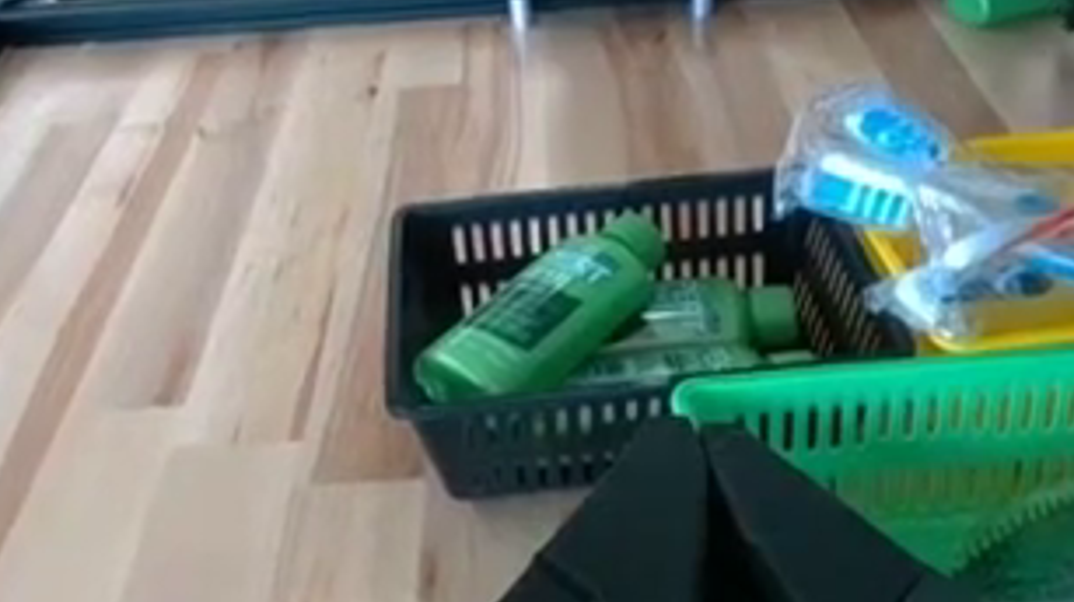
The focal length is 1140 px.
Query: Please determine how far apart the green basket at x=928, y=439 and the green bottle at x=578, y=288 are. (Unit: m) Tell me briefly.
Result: Between the green basket at x=928, y=439 and the green bottle at x=578, y=288, the distance is 0.117 metres.
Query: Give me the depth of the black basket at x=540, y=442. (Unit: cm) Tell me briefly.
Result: The distance between the lens and the black basket at x=540, y=442 is 35.1 centimetres.
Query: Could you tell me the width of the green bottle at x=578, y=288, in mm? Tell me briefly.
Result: The breadth of the green bottle at x=578, y=288 is about 33 millimetres.
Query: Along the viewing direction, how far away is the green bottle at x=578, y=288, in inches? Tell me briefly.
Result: The distance from the camera to the green bottle at x=578, y=288 is 14.4 inches.
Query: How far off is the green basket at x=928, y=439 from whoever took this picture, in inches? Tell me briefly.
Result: The estimated depth of the green basket at x=928, y=439 from the camera is 13.2 inches.
